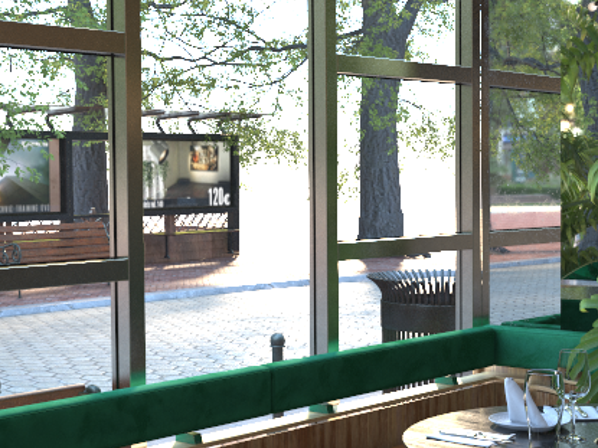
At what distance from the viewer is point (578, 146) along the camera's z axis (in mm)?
5327

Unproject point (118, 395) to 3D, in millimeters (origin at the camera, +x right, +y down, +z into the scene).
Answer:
(-531, 506, 3761)

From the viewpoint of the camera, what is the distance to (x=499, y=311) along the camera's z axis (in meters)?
5.43

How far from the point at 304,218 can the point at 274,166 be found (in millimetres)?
251

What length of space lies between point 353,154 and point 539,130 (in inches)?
34.4

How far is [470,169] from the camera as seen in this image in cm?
542

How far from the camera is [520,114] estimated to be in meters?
5.33

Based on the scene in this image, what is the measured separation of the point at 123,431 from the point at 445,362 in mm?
1677

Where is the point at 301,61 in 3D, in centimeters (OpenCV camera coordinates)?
(1, -59, 466)

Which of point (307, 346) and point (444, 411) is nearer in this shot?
point (307, 346)

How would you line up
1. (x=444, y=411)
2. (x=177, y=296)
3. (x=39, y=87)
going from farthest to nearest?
(x=444, y=411), (x=177, y=296), (x=39, y=87)

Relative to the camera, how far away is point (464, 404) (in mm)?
5157

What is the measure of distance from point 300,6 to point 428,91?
85 centimetres

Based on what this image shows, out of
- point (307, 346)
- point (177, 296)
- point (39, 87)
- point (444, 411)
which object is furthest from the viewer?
point (444, 411)

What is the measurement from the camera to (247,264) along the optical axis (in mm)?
4459

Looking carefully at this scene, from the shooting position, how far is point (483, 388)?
17.3 feet

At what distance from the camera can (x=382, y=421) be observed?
15.6ft

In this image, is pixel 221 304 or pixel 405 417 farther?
pixel 405 417

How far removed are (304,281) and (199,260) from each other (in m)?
0.55

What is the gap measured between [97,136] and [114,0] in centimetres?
43

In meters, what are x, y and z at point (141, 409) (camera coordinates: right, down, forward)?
(-0.47, 0.56, 3.82)

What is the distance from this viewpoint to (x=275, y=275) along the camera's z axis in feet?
15.0

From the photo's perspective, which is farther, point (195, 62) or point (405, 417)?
point (405, 417)
